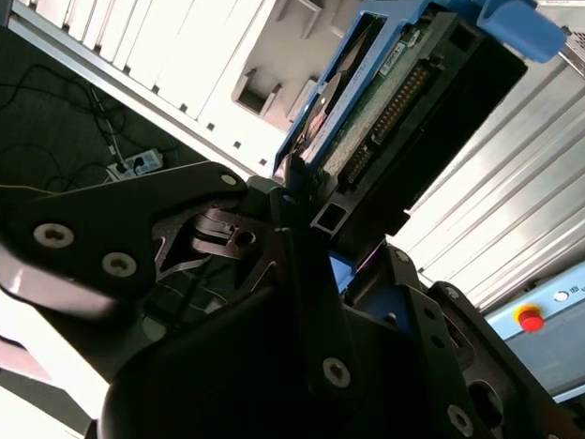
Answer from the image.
The disk at (387,99) from the spot at (526,363), distance? Report lengths in cm. Answer: 62.5
Which one is deeper in the image, the disk at (387,99) or the spot at (90,279)? Answer: disk at (387,99)
Is the distance from the camera to the spot at (216,200) smaller than the distance from the camera to the spot at (162,63)? Answer yes or no. Answer: yes
